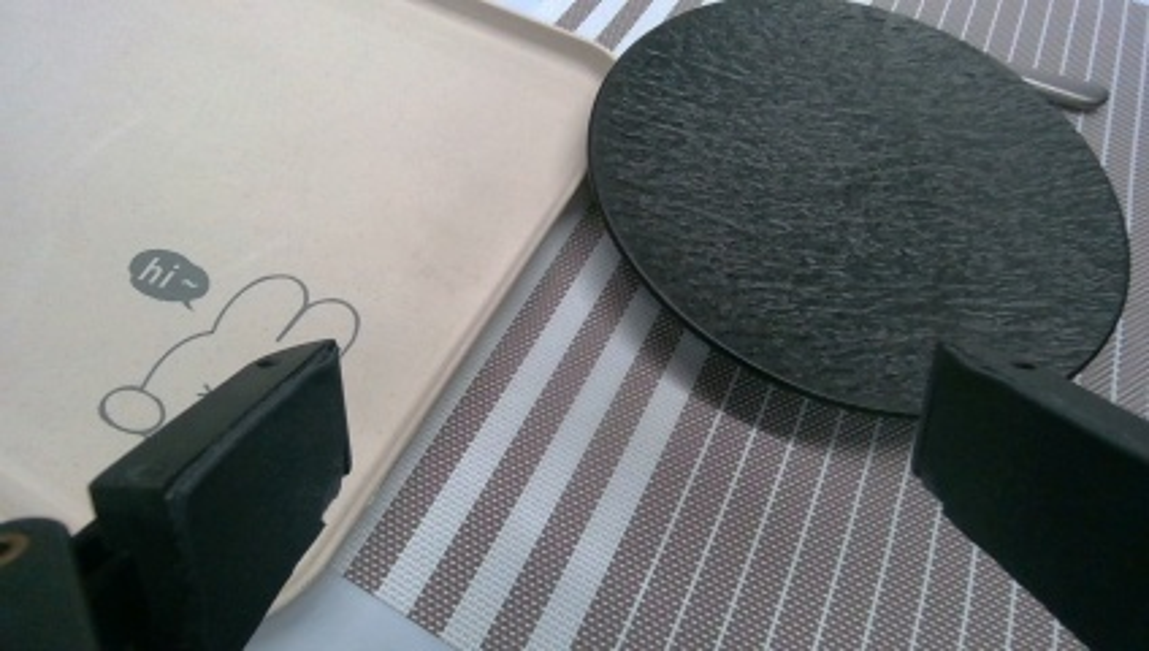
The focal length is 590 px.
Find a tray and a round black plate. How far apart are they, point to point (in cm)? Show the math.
Tray: at (294, 169), depth ≈ 24.4 cm
Round black plate: at (863, 210), depth ≈ 23.9 cm
Offset across the image ≈ 23.5 cm
Depth offset = 24.4 - 23.9 = 0.5 cm
Distance = √(offset across the image² + depth offset²) = √(23.5² + 0.5²) = 23.5 cm
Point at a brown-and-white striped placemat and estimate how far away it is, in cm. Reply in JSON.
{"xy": [632, 503], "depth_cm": 18.9}
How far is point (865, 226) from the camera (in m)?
0.23
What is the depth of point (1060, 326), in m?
0.21
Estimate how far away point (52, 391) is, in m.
0.20
